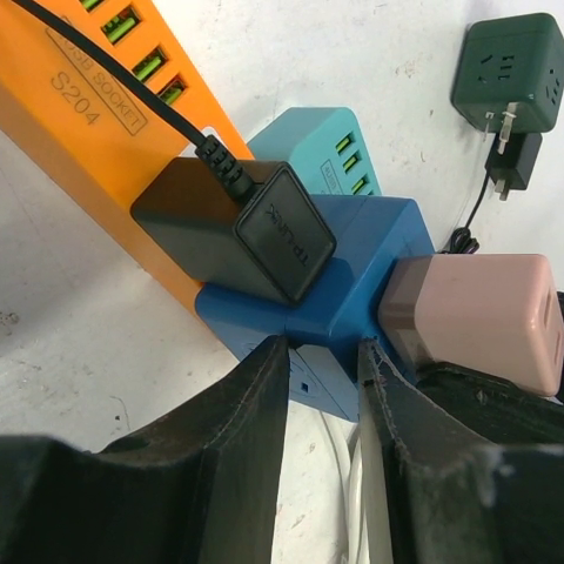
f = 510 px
Pulled directly away from the camera, would the teal power strip at column 314, row 140 lead the way ahead of the short orange plastic power strip at column 89, row 134?
yes

If your eyes travel down the frame, which of the black adapter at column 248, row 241 or the teal power strip at column 314, row 140 is the final one they meet?
the black adapter

To shift the view from the short orange plastic power strip at column 89, row 134 toward the black adapter, should the camera pan left or right?
right

Taking horizontal pixel position as a number rising toward the right, does the short orange plastic power strip at column 89, row 134 score lower than the black adapter?
yes

